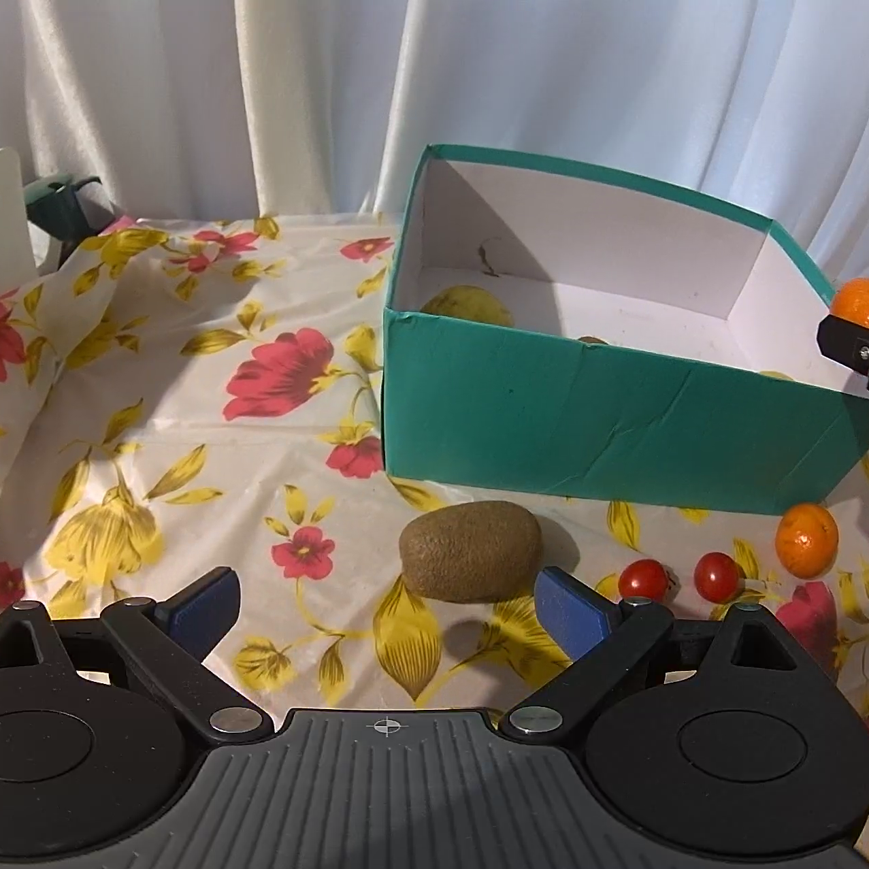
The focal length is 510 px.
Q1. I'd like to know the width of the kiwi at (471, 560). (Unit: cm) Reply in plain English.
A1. The kiwi at (471, 560) is roughly 4.5 centimeters across.

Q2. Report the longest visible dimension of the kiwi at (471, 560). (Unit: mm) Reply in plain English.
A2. The length of the kiwi at (471, 560) is about 65 millimeters.

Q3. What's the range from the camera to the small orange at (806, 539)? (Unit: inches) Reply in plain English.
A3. The depth of the small orange at (806, 539) is 8.4 inches.

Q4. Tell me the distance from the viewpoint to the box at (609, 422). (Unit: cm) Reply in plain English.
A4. The box at (609, 422) lies at roughly 21.4 centimeters from the camera.

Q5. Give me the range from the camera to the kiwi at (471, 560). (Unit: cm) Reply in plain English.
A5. The kiwi at (471, 560) is at a depth of 21.2 centimeters.

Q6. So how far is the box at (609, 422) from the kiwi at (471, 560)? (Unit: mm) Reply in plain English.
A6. The vector from the box at (609, 422) to the kiwi at (471, 560) has a length of 87 millimeters.

